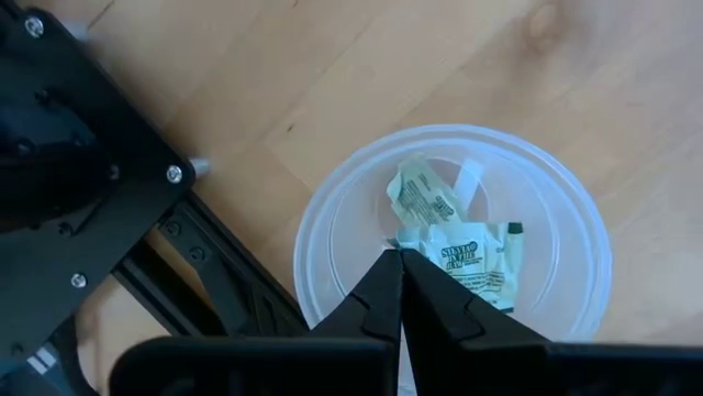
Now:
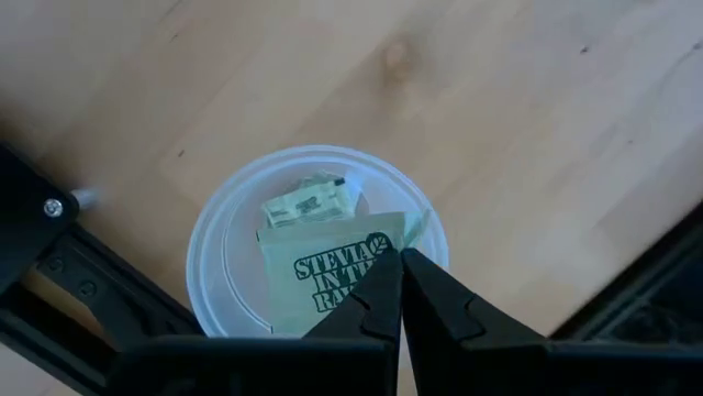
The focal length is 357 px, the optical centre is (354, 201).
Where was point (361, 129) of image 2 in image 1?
[489, 110]
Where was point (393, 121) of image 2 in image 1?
[529, 102]
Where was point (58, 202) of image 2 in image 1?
[179, 169]
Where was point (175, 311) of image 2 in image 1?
[271, 286]
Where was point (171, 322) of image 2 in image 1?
[267, 298]
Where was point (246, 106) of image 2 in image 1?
[361, 79]
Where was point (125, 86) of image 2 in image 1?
[243, 56]
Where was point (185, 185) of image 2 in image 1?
[291, 161]
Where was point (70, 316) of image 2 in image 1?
[181, 276]
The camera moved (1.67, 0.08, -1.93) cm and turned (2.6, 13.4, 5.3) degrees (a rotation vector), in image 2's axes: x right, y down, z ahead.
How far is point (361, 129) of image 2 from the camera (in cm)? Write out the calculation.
In image 1: (489, 110)
Lens distortion: small
With the camera's turn undone = (489, 110) rotated by (-2.6, -13.4, -5.3) degrees = (392, 124)
Parallax in x = 392 − 361 = 31 px
Pixels from centre = 392 − 354 = 38 px
Depth = (focal length × move right − pixels from centre × move ahead) ÷ parallax = (357 × 1.67 − 38 × (-1.93)) ÷ 31 = (596.19 − (-73.34)) ÷ 31 = 669.53 ÷ 31 = 21.6 cm
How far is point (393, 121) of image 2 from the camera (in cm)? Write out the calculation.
In image 1: (529, 102)
Lens distortion: small
With the camera's turn undone = (529, 102) rotated by (-2.6, -13.4, -5.3) degrees = (425, 115)
Parallax in x = 425 − 393 = 32 px
Pixels from centre = 425 − 354 = 71 px
Depth = (focal length × move right − pixels from centre × move ahead) ÷ parallax = (357 × 1.67 − 71 × (-1.93)) ÷ 32 = (596.19 − (-137.03)) ÷ 32 = 733.22 ÷ 32 = 22.9 cm
